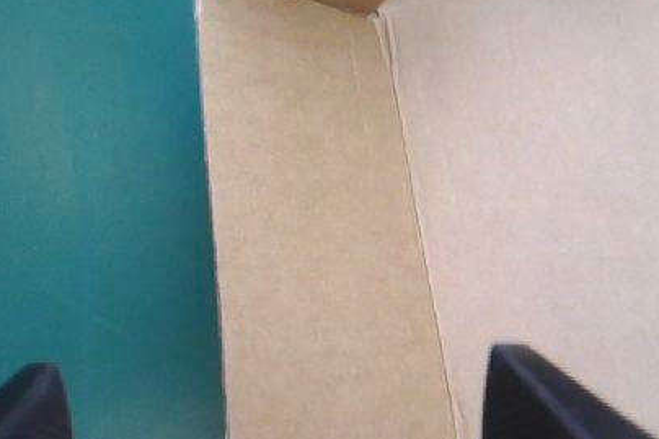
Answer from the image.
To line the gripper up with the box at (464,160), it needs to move 84 millimetres right.
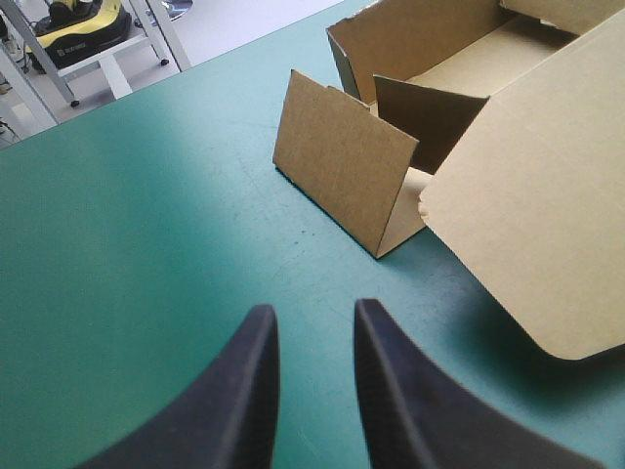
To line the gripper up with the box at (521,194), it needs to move 110 millimetres right.
